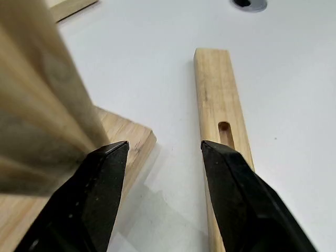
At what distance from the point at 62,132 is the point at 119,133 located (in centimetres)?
7.1

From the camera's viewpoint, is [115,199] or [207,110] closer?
[115,199]

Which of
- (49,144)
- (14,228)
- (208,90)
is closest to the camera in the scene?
(49,144)

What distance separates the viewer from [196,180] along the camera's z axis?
0.141 metres

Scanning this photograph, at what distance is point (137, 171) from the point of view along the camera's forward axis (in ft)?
0.449

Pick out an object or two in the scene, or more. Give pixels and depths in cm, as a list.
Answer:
- loose slotted leg [224, 105]: 14.6 cm

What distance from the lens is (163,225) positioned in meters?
0.127

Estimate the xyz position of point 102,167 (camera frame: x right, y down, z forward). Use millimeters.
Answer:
(-27, 14, 67)

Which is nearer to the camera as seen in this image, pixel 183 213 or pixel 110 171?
pixel 110 171

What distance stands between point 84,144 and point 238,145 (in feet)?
0.368

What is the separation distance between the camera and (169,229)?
12.6cm

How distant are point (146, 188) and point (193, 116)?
85mm

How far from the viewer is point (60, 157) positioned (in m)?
0.068

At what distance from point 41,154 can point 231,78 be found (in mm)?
162

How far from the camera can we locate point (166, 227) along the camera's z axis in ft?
0.415

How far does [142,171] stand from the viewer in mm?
144

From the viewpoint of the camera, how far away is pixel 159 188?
138 millimetres

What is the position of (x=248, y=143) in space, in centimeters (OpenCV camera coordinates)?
(6.8, 0.7, 13.3)
